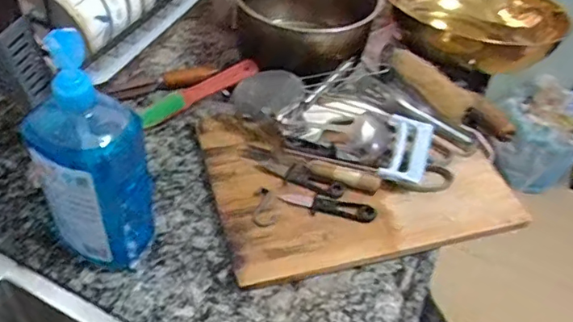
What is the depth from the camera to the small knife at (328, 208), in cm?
65.6
